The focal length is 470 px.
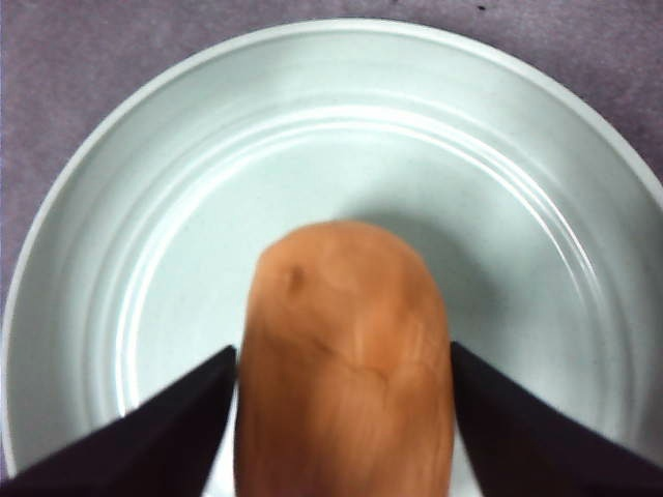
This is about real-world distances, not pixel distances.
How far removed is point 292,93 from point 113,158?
2.35 inches

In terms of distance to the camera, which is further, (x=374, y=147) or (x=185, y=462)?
(x=374, y=147)

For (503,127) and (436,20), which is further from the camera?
(436,20)

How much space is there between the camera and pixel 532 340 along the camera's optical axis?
0.435 ft

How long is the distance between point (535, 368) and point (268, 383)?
81 mm

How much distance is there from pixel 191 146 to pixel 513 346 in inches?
4.54

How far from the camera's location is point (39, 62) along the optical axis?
18.1cm

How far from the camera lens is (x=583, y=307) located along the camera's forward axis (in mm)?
128

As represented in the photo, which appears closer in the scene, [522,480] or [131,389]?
[522,480]

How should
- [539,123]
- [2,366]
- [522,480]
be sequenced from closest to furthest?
[522,480] < [539,123] < [2,366]

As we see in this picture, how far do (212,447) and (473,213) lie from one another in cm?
9.3

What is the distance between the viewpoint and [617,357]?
124mm

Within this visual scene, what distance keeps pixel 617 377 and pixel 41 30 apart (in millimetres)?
231

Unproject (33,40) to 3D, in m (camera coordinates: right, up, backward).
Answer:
(-0.120, 0.081, -0.182)

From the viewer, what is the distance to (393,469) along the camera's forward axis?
0.084 metres

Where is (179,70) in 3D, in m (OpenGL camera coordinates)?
(-0.048, 0.053, -0.140)

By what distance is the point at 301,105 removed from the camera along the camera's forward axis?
0.144m

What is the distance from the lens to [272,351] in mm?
93

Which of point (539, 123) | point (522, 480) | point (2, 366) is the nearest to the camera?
point (522, 480)

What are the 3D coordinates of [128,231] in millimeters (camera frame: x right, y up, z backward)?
(-69, 5, -154)

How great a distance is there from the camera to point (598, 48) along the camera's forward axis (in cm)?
14.1

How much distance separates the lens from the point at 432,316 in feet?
0.334
